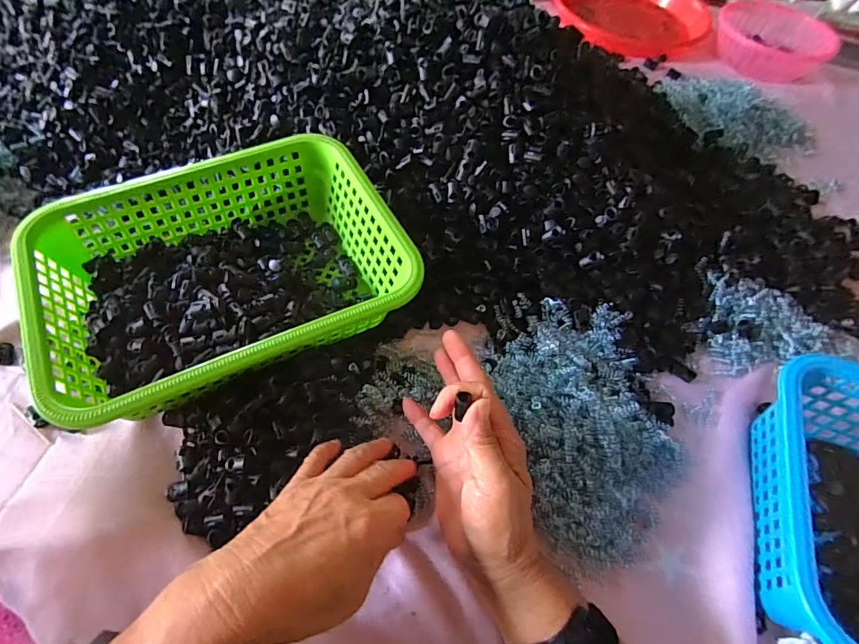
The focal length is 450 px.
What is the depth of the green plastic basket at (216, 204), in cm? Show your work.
Edges: (21, 356), (416, 247)
Actual size ≈ 36.7 cm
Size in the image = √((416 - 21)² + (356 - 247)²) = 410 px
Depth = focal length × actual size / size in the image = 450 × 36.7 / 410 = 40.3 cm
